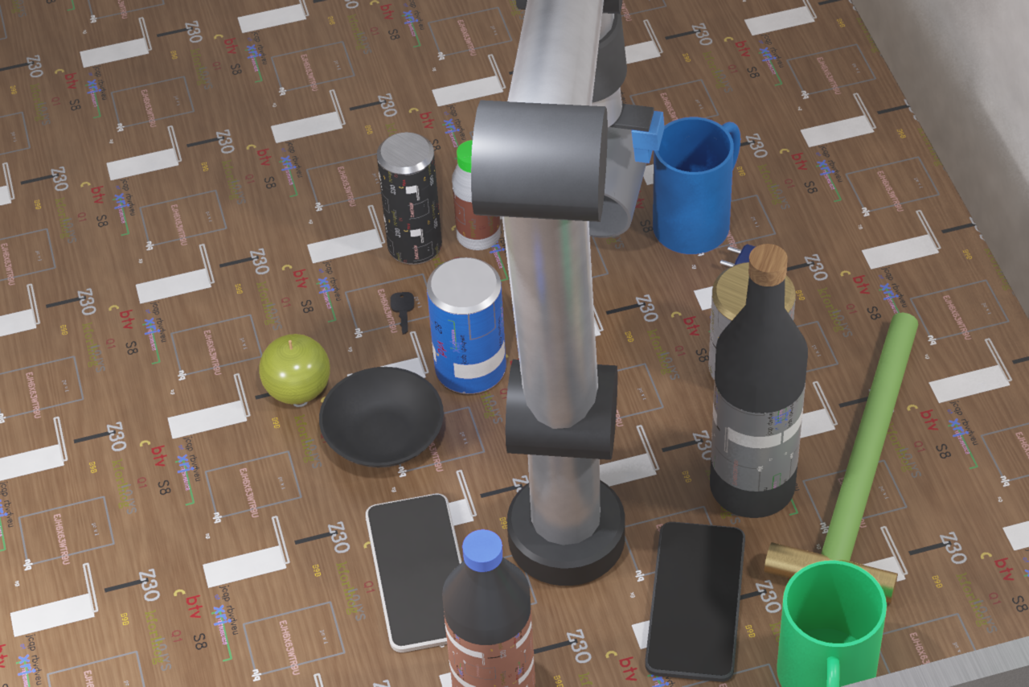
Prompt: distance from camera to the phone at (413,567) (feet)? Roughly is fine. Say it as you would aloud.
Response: Seven feet

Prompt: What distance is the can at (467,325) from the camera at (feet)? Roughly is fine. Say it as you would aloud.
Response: Seven feet

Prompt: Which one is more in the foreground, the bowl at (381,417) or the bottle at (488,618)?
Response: The bottle

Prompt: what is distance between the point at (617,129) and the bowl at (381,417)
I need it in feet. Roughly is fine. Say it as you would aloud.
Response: One foot

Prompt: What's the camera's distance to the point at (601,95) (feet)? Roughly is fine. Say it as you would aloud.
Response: Seven feet

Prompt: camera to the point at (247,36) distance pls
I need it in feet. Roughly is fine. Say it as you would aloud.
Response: Eight feet

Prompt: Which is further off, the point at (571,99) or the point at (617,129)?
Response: The point at (617,129)

